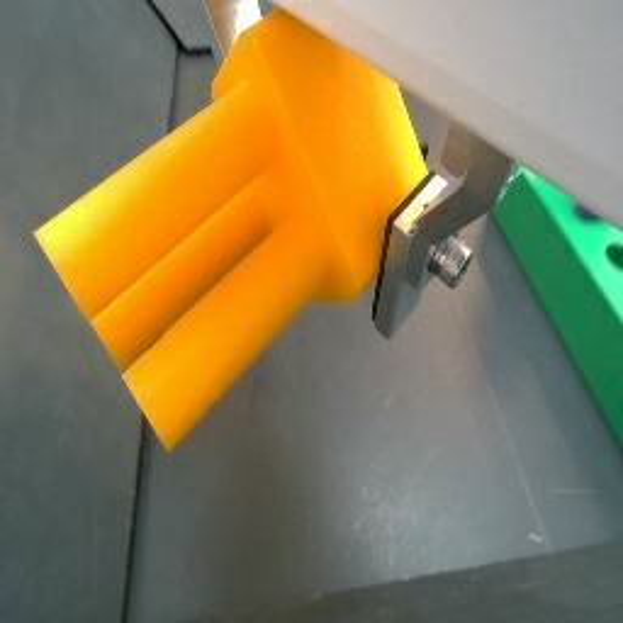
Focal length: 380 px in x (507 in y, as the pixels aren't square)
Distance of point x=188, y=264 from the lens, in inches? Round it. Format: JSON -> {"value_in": 4}
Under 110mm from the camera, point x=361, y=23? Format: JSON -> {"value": true}
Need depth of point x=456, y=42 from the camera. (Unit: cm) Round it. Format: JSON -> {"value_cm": 6}
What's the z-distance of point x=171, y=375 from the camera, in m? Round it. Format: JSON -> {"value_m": 0.10}
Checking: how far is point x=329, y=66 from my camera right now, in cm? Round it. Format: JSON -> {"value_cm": 11}
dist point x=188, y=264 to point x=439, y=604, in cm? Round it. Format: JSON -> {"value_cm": 18}
